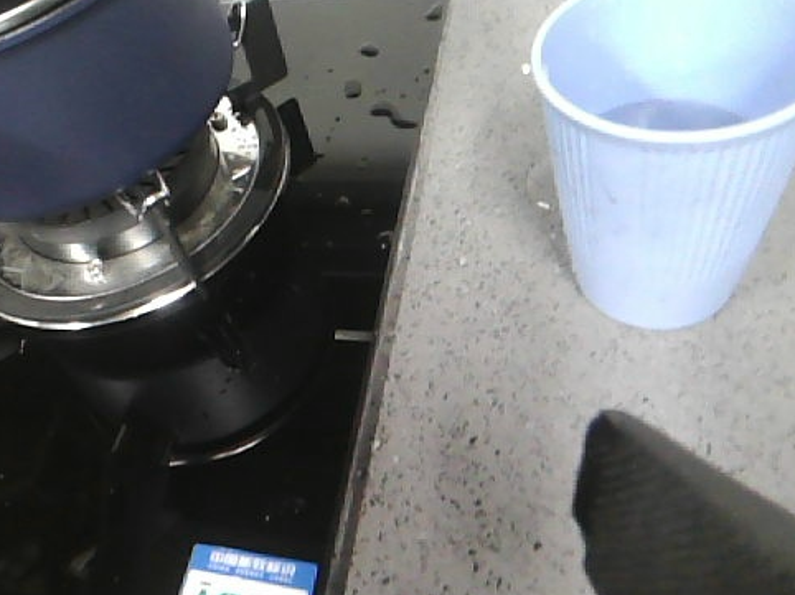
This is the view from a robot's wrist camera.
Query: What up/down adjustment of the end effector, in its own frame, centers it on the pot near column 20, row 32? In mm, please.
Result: up 46 millimeters
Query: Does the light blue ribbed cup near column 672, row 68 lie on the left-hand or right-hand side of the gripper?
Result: right
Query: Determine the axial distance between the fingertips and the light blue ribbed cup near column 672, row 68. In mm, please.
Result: 186 millimeters
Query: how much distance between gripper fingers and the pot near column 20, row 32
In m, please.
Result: 0.201 meters
